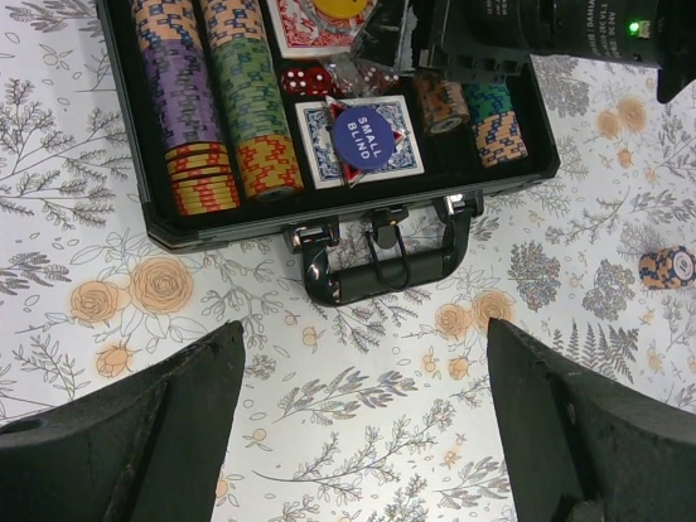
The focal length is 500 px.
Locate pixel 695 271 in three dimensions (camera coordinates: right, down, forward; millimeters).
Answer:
(342, 10, 466)

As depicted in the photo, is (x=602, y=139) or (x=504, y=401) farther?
(x=602, y=139)

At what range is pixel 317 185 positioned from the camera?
0.354 m

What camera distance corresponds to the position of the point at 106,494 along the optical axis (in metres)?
0.073

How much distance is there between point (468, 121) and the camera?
0.401 metres

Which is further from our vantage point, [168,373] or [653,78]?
[653,78]

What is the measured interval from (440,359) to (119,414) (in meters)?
0.335

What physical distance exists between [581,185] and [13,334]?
477 mm

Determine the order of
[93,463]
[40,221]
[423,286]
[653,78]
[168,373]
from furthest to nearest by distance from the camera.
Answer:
[653,78]
[423,286]
[40,221]
[168,373]
[93,463]

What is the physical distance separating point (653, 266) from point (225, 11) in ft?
1.440

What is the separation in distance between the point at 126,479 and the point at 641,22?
0.233 meters

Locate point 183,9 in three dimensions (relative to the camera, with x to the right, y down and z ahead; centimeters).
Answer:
(-10.6, -16.2, 32.4)

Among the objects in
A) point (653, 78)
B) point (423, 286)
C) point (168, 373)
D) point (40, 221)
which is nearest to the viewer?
point (168, 373)

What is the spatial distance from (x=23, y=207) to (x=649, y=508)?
356 millimetres

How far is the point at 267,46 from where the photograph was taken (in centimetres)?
34.6

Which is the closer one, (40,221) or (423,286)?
(40,221)

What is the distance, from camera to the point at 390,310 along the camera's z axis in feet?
1.265

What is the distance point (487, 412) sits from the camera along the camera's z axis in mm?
399

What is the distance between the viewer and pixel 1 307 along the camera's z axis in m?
0.302

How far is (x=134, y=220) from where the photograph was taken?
0.335 metres

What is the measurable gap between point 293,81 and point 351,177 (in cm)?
8.2

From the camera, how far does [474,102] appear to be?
1.310 feet

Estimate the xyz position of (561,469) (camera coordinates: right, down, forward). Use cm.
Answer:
(4.0, 3.9, 8.9)
